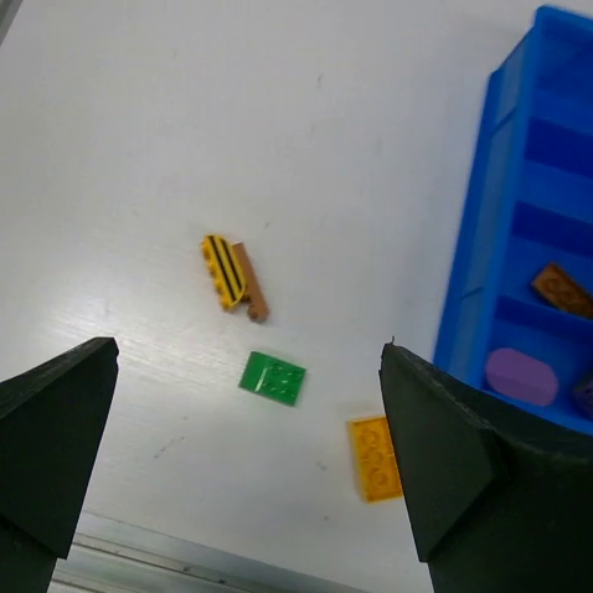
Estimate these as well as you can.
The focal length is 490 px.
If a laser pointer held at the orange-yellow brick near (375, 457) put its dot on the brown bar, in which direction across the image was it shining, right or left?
left

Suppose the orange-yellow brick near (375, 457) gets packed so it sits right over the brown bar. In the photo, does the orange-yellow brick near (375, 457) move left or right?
left

